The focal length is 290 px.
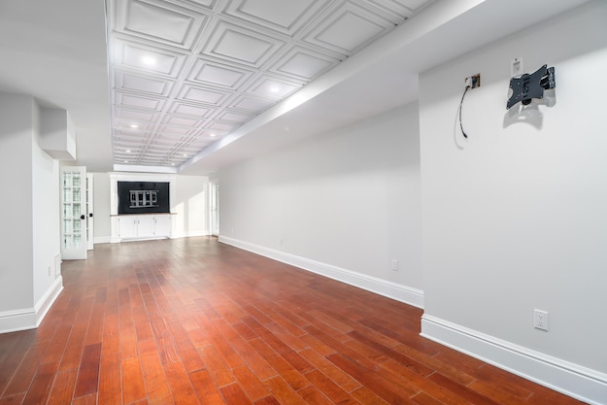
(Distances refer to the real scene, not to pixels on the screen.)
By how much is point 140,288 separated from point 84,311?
85 cm

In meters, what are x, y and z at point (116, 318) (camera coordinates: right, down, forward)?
(-1.96, 1.20, 3.03)

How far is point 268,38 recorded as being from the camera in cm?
239

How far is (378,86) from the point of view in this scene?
2.87 metres

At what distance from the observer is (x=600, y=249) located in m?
1.65

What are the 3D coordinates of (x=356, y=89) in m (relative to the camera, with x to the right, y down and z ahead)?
(0.54, -1.14, 2.93)

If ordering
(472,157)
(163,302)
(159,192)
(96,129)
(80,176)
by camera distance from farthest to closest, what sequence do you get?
(159,192), (80,176), (96,129), (163,302), (472,157)

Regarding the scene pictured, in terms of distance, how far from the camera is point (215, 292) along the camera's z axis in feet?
12.5

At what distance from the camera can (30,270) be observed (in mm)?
2856

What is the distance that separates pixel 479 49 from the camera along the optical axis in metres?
2.19

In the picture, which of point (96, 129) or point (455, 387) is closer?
point (455, 387)

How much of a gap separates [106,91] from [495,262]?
147 inches

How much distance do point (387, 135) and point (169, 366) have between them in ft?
10.7

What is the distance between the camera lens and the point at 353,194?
417 cm

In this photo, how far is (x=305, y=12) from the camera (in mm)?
2072

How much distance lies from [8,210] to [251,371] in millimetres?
2802

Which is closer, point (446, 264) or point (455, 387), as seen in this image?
point (455, 387)

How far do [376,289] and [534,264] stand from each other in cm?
207

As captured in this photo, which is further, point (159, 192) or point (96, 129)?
point (159, 192)

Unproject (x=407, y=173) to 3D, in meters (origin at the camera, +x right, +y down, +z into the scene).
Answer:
(1.22, -0.34, 3.41)

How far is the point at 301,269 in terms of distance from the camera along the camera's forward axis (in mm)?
5121

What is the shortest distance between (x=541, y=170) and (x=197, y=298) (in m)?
3.61

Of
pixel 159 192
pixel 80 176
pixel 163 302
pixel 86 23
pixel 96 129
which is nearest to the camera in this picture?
pixel 86 23
